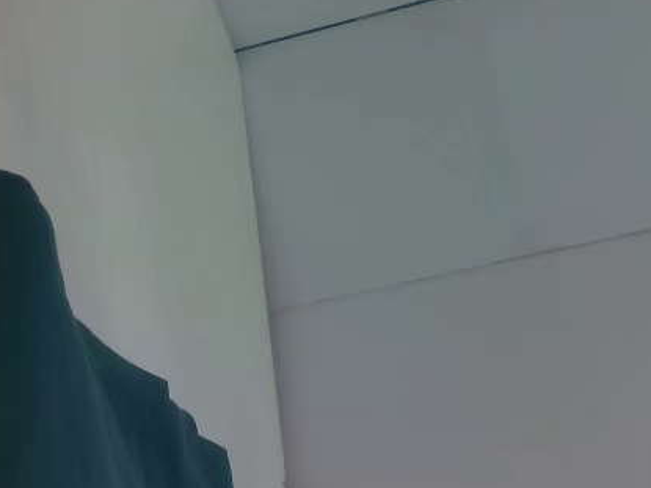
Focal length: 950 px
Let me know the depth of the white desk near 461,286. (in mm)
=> 1018 mm
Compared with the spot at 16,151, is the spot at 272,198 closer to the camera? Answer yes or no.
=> no
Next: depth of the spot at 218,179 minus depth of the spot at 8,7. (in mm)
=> 456 mm
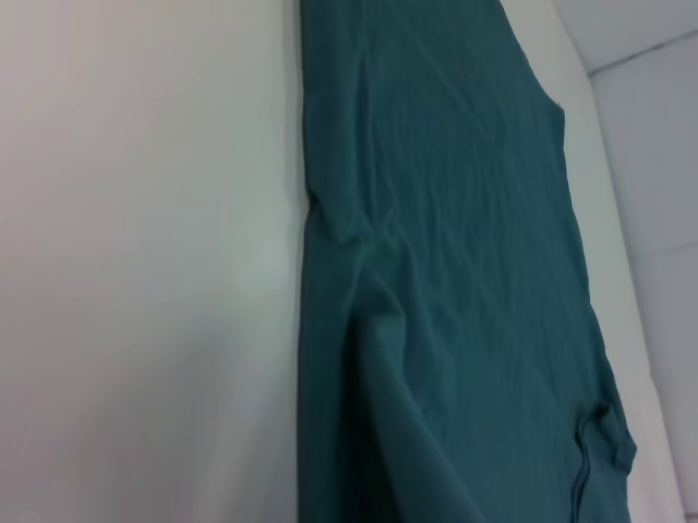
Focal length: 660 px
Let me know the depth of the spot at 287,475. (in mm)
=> 217 mm
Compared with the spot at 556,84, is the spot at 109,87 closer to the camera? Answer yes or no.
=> yes
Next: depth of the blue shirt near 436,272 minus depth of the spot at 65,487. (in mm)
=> 197 mm
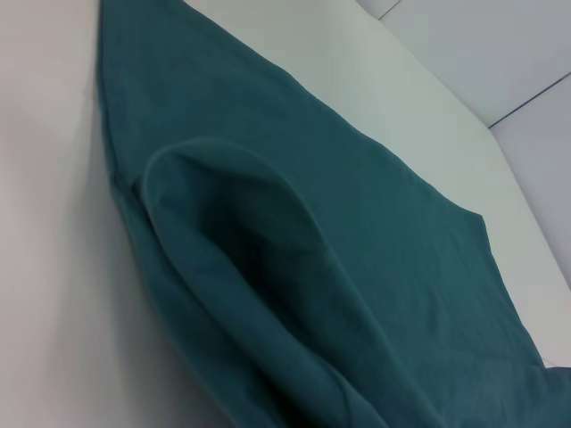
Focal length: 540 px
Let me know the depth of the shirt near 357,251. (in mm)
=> 419 mm
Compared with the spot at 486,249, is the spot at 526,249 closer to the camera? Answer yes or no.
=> no
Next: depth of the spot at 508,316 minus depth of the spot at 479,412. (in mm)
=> 156 mm
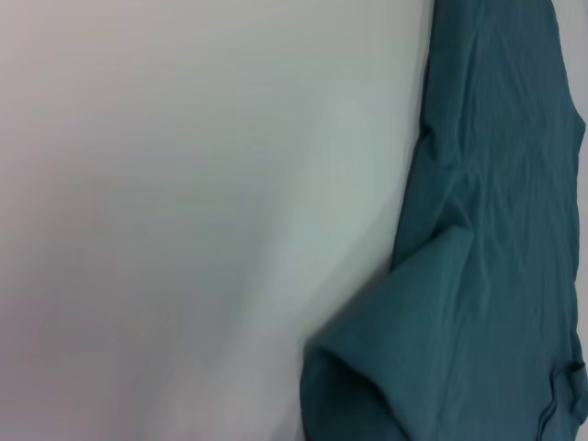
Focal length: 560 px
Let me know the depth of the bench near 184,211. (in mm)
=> 149 mm
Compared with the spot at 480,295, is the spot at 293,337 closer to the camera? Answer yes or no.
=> yes
